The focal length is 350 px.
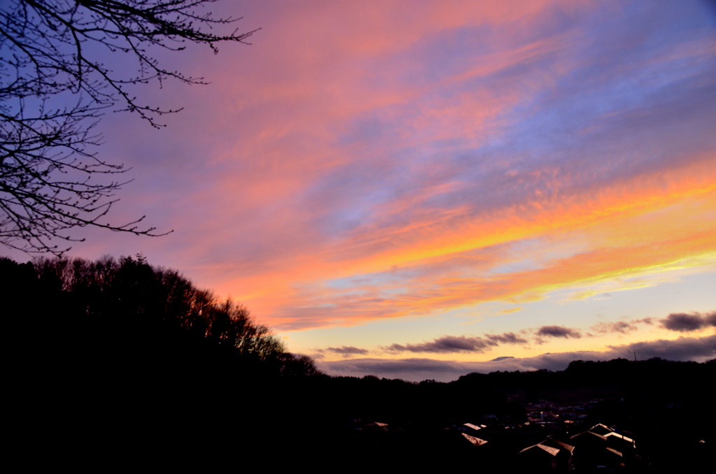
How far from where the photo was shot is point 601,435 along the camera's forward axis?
7088 centimetres

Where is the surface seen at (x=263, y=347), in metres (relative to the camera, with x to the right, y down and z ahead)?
(-16.66, 19.49, 61.88)

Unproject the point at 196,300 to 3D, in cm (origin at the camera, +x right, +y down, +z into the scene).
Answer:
(-2402, 949, 5222)

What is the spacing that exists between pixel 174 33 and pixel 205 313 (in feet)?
177

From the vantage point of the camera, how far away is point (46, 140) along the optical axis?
4777mm

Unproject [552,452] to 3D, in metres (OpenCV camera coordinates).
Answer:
(29.50, 32.68, 53.31)

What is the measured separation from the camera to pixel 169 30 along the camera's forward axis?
4.85m

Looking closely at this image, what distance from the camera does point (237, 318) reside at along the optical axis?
57.8 m

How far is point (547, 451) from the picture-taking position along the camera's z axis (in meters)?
53.6

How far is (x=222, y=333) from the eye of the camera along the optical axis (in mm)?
53281

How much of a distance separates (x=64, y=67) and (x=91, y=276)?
170ft

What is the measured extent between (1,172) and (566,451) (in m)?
76.3

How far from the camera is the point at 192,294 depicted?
171 ft

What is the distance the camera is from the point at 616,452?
6400 centimetres

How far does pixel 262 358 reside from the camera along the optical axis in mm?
60469
